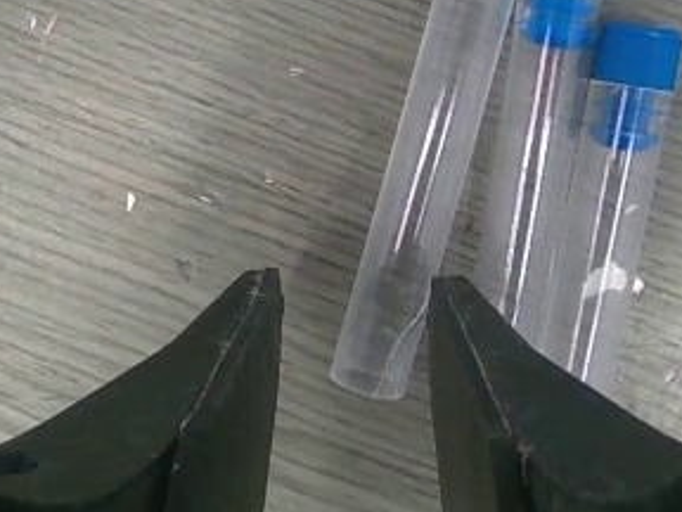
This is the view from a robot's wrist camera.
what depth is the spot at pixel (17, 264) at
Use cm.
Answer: 16.6 cm
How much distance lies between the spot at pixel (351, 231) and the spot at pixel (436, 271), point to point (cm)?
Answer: 1.6 cm
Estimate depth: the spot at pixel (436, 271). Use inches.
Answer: 6.2 in
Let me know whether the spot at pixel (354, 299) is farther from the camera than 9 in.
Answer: Nope
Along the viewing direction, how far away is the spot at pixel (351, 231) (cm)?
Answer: 15.9 cm
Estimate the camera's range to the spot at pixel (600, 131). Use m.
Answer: 0.146 m
